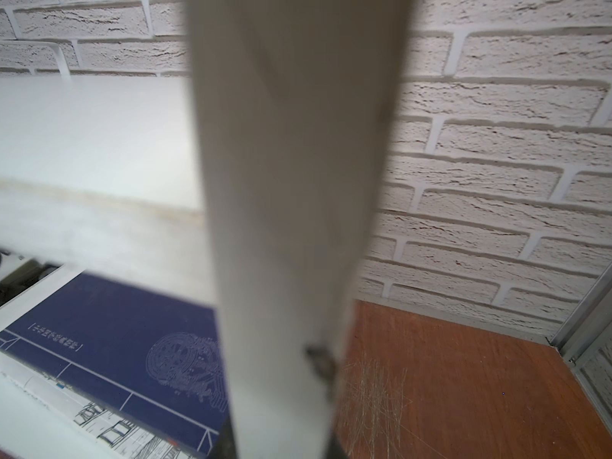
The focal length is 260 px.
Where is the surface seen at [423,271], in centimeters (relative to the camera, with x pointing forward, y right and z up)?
(49.0, 20.8, -7.0)

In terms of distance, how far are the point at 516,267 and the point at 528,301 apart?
0.070 meters

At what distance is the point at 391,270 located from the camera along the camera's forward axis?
0.505 meters

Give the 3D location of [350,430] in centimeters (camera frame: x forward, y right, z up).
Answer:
(32.3, 5.2, -22.8)

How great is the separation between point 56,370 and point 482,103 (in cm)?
50.4

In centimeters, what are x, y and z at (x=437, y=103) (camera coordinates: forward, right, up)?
(37.9, 18.1, 16.5)

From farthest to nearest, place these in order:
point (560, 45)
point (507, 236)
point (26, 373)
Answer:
point (507, 236) > point (560, 45) > point (26, 373)

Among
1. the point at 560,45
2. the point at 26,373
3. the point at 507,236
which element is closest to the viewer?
the point at 26,373

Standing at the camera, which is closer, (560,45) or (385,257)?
(560,45)

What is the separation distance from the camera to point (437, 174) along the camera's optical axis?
41.7cm

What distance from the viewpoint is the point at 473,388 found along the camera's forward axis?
38.1 centimetres

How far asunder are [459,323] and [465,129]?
0.306 meters

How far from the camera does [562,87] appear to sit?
1.129 feet

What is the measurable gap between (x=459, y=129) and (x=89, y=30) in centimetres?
61.3

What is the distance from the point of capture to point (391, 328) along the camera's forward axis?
1.475ft

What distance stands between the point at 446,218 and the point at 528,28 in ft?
0.772

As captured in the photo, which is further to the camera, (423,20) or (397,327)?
(397,327)

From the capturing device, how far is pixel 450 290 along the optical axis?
0.494m

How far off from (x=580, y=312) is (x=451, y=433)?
0.299 meters

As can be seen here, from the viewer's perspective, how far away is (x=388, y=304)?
1.675 ft

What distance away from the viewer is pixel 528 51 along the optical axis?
335mm

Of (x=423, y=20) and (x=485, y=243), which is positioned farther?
(x=485, y=243)

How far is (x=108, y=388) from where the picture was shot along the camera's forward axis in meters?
0.141
